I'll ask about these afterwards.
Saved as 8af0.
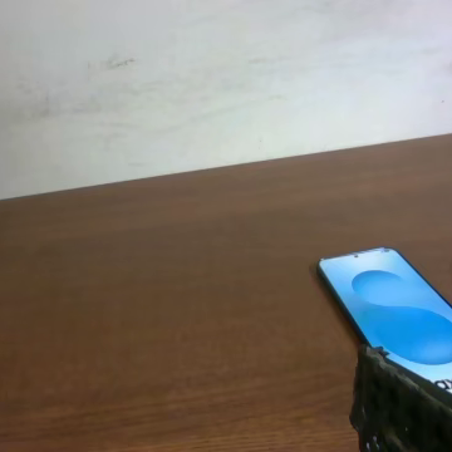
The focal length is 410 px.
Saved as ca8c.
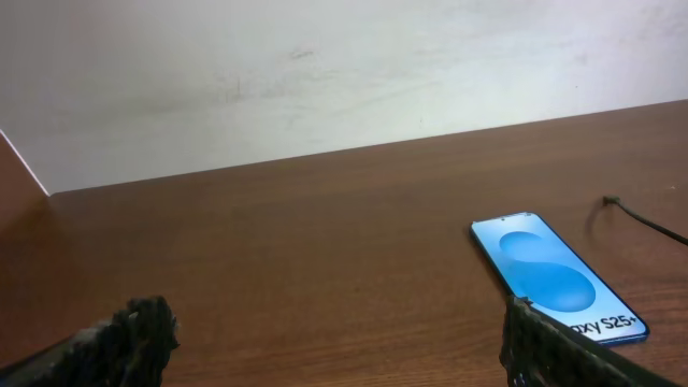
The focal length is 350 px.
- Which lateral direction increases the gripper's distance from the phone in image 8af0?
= left
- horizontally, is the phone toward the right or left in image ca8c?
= right
